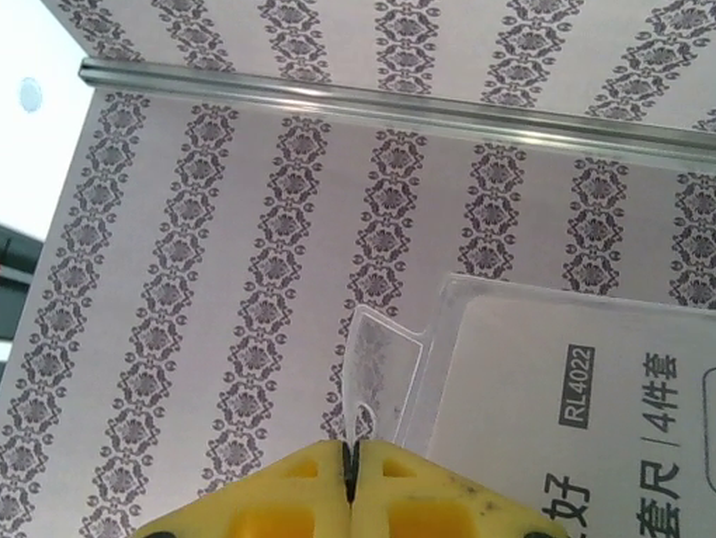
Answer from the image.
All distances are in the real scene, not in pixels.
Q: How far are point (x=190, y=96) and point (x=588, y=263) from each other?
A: approx. 59.4 cm
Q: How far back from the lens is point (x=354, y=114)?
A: approx. 76.1 cm
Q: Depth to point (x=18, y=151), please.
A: approx. 74.8 cm
